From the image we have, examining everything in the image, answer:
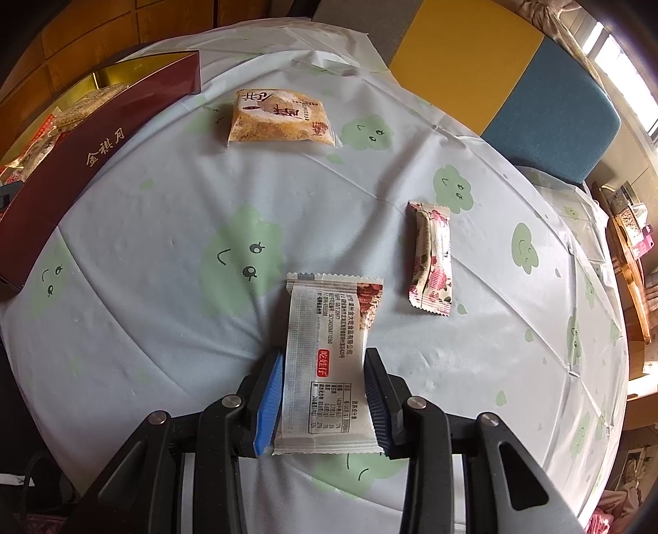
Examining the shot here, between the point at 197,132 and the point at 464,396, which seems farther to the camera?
the point at 197,132

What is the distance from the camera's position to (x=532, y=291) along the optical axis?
17.6 cm

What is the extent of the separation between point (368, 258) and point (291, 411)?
0.10 m

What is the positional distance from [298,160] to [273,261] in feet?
0.28

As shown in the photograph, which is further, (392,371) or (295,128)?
(295,128)

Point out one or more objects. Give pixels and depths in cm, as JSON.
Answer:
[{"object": "white snack packet", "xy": [329, 312], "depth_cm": 12.1}, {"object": "cloud-print tablecloth", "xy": [165, 247], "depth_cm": 12.5}, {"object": "orange pastry packet", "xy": [280, 117], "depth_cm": 15.1}, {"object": "floral packet", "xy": [432, 259], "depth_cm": 14.5}]

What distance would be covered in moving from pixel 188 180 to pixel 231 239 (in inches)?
2.38

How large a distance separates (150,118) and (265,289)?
0.20 metres

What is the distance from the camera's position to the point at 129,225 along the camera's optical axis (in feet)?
0.40

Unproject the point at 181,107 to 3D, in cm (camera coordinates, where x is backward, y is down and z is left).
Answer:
(-17.5, -18.0, 14.3)

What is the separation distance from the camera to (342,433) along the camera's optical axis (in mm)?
102

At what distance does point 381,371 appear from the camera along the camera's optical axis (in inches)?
3.87

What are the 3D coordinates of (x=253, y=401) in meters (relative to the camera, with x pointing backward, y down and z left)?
(-0.077, 0.039, 0.024)

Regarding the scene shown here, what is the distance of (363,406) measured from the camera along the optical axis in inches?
4.19

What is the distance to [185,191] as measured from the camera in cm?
14.0

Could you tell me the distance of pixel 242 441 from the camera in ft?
0.21

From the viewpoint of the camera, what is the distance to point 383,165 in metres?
0.18
